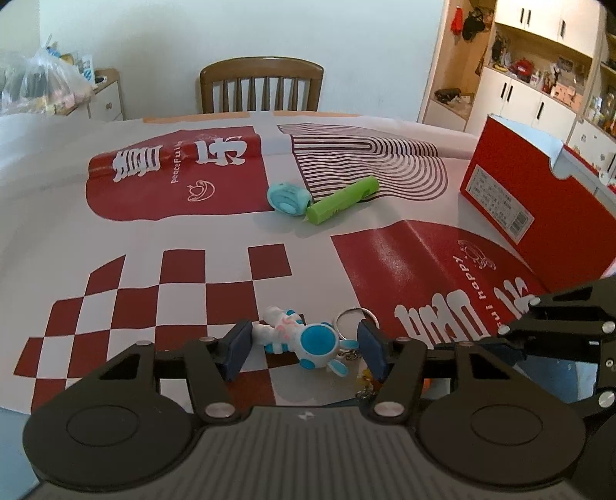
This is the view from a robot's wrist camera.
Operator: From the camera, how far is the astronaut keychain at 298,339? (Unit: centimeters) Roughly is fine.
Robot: 14 cm
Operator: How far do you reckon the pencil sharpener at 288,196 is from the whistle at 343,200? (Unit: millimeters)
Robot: 50 mm
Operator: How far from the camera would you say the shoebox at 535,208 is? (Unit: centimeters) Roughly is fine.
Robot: 22 cm
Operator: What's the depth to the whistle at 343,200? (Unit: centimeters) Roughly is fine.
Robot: 25 cm
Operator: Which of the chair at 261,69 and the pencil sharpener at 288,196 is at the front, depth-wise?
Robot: the pencil sharpener
